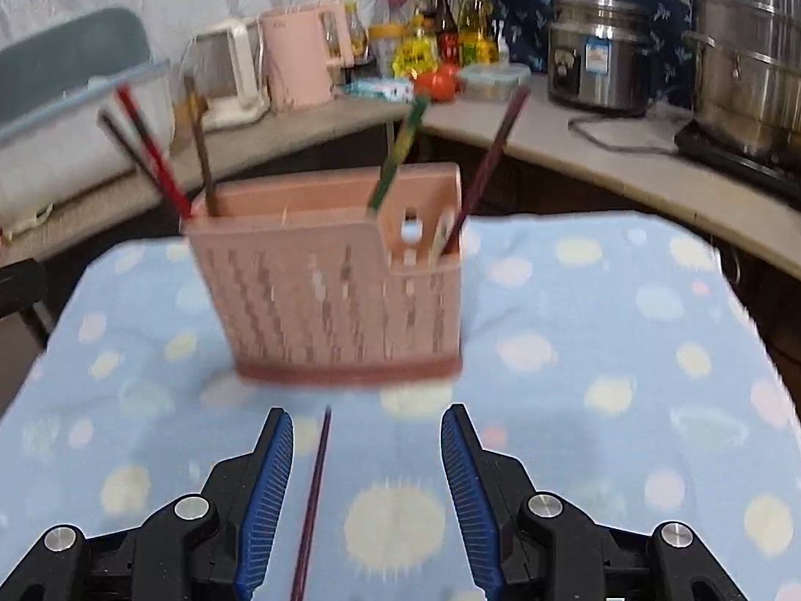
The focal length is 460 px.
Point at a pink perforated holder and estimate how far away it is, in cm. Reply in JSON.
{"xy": [325, 290], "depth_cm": 30.2}
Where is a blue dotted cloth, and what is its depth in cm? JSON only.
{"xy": [618, 367], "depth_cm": 31.4}
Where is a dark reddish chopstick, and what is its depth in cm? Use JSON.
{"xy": [162, 172], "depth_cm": 25.4}
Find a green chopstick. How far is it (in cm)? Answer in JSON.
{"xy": [410, 125], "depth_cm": 22.1}
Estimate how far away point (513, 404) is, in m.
0.311
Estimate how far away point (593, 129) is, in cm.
73.7
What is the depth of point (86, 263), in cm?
62.0
